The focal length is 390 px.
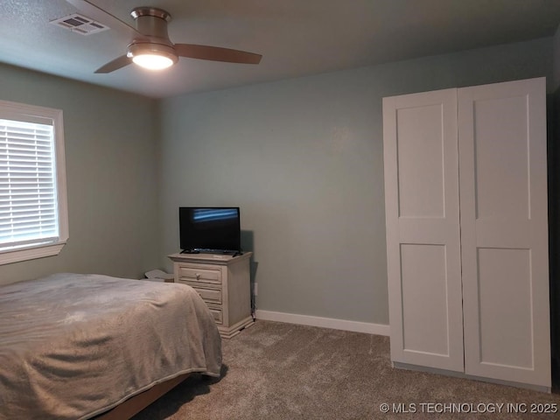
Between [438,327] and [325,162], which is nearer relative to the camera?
[438,327]

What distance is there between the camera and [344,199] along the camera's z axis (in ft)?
12.0

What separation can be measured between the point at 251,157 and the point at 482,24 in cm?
231

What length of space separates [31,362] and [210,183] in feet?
9.12

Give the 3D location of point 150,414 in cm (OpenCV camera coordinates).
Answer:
(-78, 124, 238)

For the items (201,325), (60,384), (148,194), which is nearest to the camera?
(60,384)

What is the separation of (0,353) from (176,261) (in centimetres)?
219

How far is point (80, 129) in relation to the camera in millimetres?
3775

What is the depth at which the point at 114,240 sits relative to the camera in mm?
4121

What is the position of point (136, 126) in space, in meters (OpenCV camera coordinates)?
(-1.60, -0.94, 4.41)

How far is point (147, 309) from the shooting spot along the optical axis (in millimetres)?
2373

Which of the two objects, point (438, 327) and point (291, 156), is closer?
point (438, 327)

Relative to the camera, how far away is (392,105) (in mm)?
2797

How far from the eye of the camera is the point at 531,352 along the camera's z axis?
2.52 m

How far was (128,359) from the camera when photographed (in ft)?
7.07

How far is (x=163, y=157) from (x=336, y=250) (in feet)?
7.68

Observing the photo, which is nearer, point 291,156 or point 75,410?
point 75,410

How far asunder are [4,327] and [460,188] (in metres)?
2.83

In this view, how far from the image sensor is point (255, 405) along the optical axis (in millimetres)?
2449

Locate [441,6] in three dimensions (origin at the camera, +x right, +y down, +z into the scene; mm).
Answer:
(965, -1216, 2350)

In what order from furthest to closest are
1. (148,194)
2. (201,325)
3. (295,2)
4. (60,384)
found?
(148,194)
(201,325)
(295,2)
(60,384)

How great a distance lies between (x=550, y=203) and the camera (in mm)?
2980

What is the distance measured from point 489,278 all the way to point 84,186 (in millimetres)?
3575
